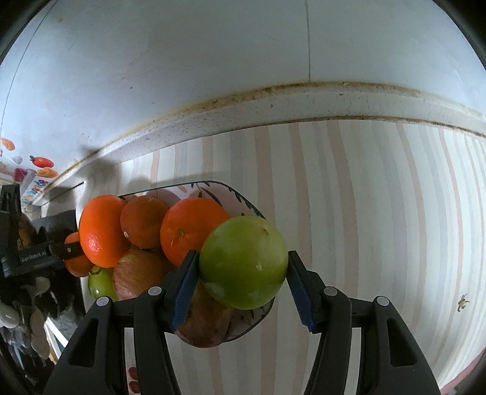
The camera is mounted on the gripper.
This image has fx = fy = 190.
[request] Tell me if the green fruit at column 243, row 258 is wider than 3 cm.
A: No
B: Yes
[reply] B
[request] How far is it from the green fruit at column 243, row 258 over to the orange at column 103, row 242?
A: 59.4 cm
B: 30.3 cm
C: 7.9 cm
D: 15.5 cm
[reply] D
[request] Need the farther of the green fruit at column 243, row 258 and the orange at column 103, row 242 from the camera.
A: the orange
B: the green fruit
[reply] A
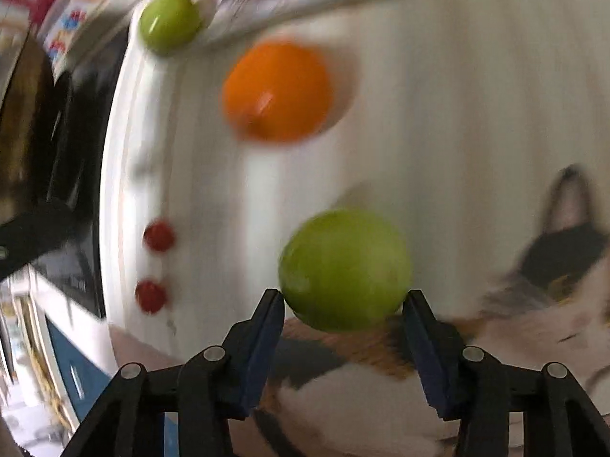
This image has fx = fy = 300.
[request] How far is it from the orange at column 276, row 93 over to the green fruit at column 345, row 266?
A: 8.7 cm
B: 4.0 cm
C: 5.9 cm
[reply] A
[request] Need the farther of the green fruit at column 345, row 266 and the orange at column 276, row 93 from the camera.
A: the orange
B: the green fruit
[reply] A
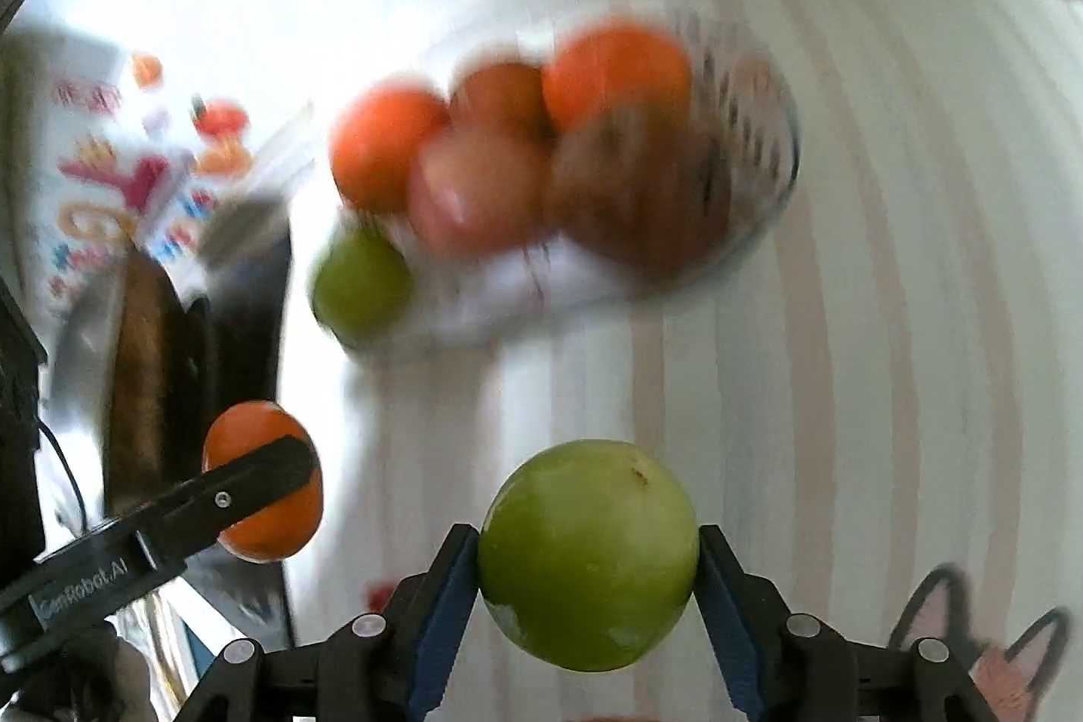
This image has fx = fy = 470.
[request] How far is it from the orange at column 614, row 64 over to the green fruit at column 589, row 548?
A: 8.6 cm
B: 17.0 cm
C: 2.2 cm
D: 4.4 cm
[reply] B
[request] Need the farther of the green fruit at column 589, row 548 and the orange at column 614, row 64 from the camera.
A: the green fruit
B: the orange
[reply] B
